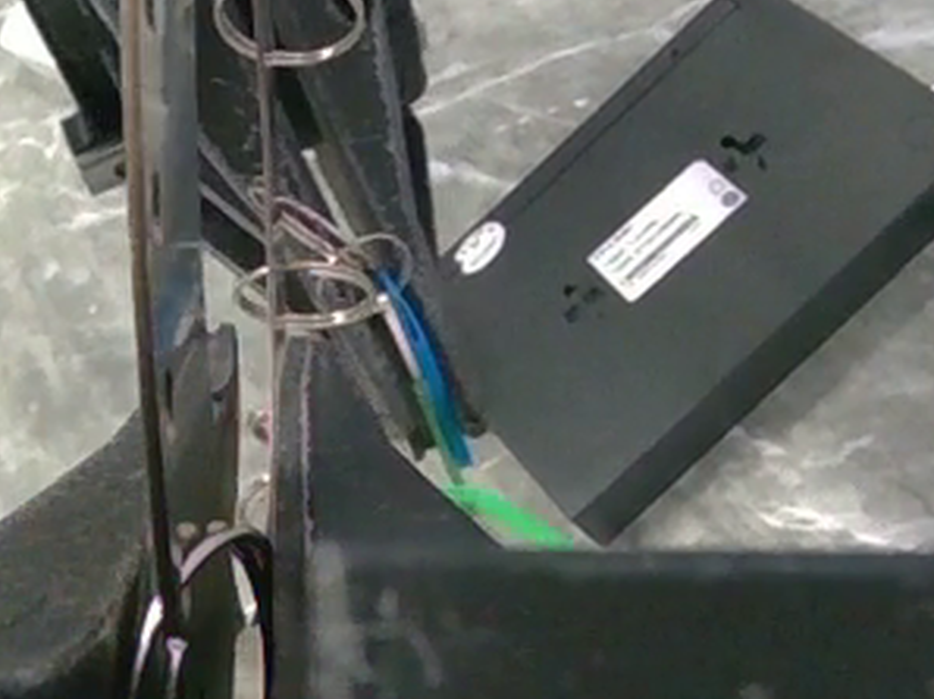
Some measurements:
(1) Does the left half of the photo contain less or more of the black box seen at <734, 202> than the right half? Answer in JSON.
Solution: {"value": "less"}
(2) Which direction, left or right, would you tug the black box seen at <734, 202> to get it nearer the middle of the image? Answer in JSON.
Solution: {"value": "left"}
